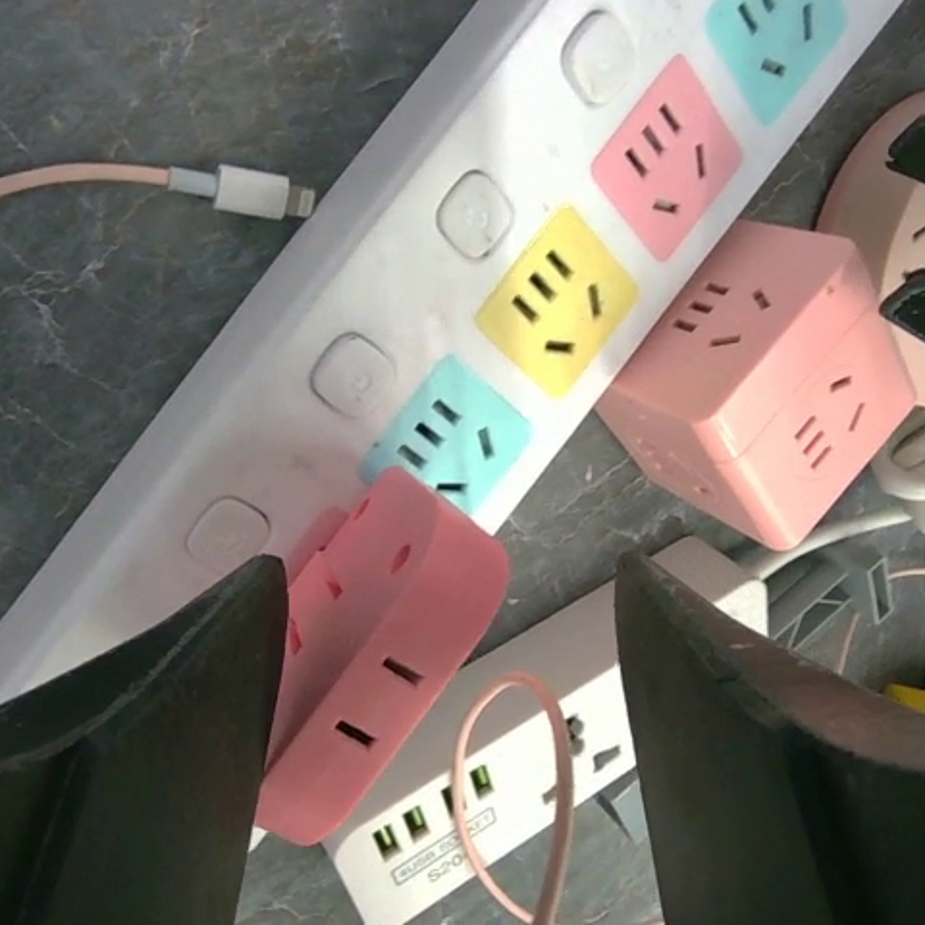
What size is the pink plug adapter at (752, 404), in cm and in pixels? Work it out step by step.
Actual size ≈ 7.3 cm
Edge pixels: (680, 494), (862, 267)
Apparent size = √((862 − 680)² + (494 − 267)²) = 291 px
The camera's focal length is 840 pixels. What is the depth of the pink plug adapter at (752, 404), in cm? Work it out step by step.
Distance = focal length × actual size / apparent size = 840 × 7.3 / 291 = 21.1 cm
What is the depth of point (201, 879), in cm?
9.5
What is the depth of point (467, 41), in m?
0.167
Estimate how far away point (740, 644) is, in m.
0.100
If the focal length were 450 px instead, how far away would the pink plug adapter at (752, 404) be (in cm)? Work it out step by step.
Distance = focal length × actual size / apparent size = 450 × 7.3 / 291 = 11.3 cm
